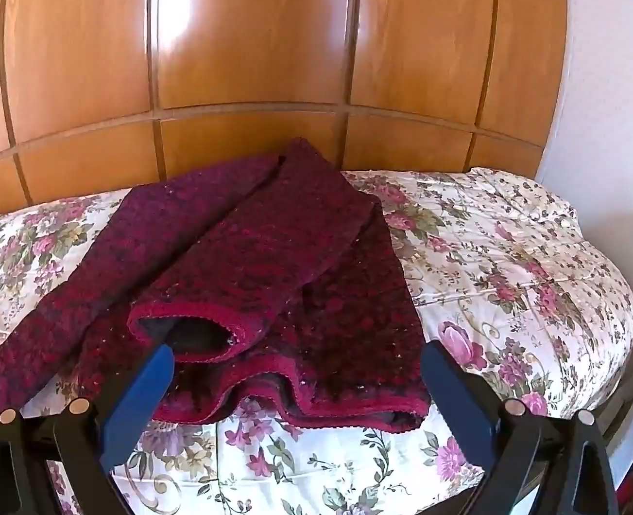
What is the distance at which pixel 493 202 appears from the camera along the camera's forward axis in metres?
0.62

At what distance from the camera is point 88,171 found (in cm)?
50.2

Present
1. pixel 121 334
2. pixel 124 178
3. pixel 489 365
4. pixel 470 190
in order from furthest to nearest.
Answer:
pixel 470 190 → pixel 124 178 → pixel 489 365 → pixel 121 334

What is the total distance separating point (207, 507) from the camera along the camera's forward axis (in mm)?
146

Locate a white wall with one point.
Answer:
[611,106]

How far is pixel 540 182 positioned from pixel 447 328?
37.86 inches

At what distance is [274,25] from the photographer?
0.44m

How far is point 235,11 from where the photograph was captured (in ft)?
1.31

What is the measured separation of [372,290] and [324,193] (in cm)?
19.0

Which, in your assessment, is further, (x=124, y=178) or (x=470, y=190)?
(x=470, y=190)

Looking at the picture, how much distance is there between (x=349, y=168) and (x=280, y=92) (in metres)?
0.24

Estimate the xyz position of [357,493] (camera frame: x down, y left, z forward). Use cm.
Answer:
(17.7, -3.5, 17.1)

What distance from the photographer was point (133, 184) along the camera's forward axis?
1.831 ft

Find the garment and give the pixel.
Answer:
[247, 266]

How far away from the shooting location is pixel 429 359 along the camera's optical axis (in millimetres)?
101

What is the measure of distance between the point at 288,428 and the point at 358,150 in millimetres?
603

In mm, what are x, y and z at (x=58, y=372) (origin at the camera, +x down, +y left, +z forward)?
(117, 257, 198)

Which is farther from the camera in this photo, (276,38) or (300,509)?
(276,38)

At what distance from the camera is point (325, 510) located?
16.0 cm
